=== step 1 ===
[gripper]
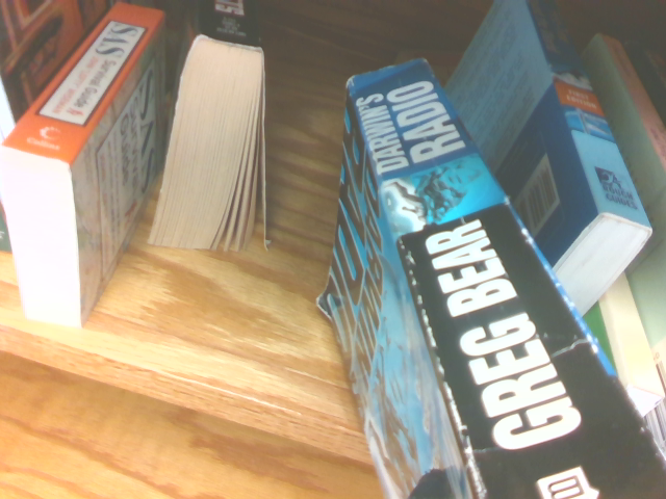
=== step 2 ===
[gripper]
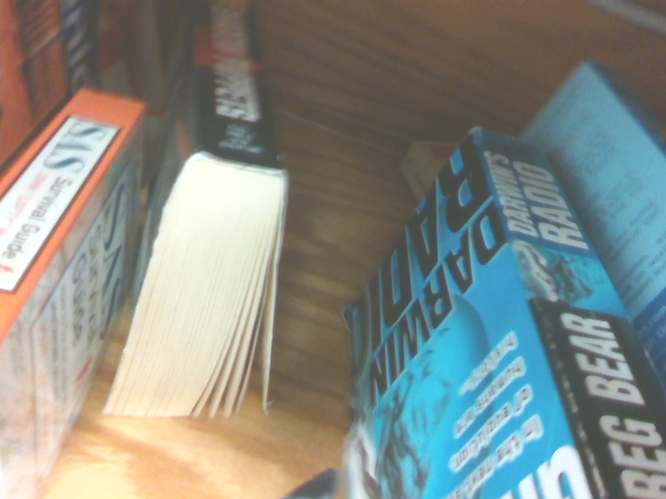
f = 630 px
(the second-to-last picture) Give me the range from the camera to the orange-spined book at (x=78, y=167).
20.0 centimetres
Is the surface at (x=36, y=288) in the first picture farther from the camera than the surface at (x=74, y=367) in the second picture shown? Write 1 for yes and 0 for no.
1
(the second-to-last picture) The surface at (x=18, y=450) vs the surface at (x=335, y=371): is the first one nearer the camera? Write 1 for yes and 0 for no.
0
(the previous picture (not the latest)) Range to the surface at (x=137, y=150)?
26.4 centimetres
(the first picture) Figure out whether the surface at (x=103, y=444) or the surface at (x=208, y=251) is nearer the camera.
the surface at (x=208, y=251)
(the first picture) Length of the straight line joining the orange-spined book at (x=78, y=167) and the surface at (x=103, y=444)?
39.8 centimetres
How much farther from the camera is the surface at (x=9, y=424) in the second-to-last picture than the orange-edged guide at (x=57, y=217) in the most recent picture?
36.6 centimetres
